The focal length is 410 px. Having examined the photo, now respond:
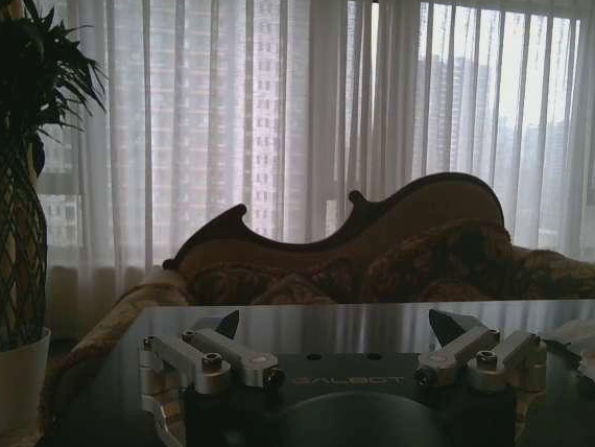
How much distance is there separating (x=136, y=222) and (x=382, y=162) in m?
1.531

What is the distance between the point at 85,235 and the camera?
240.9 centimetres

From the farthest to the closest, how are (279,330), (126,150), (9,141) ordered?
(126,150)
(9,141)
(279,330)

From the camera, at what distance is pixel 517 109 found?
268.3 centimetres

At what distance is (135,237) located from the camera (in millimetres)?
2424

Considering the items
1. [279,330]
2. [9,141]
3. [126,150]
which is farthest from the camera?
[126,150]

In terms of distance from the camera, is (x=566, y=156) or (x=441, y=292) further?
(x=566, y=156)

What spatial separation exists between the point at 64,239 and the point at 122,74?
1.000 metres

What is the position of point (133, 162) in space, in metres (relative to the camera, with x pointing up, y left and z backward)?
(0.350, 0.938, -2.381)

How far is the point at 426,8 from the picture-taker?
100.34 inches

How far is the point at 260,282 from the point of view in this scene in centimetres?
168.9

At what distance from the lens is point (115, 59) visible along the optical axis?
2.315m

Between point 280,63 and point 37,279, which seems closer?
point 37,279

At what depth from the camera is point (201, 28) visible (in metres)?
2.350

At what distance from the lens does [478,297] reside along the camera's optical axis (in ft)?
5.313

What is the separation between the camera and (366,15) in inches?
98.17

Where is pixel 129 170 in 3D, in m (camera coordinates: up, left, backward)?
(0.302, 0.957, -2.384)

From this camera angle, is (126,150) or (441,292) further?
(126,150)

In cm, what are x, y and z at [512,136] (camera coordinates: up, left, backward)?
(58.6, -144.0, -269.5)

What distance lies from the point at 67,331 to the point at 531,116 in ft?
10.629

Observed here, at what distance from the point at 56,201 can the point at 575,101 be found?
338.5 centimetres

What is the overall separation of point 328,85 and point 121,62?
118.1 centimetres

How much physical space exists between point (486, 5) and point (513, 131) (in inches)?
32.46
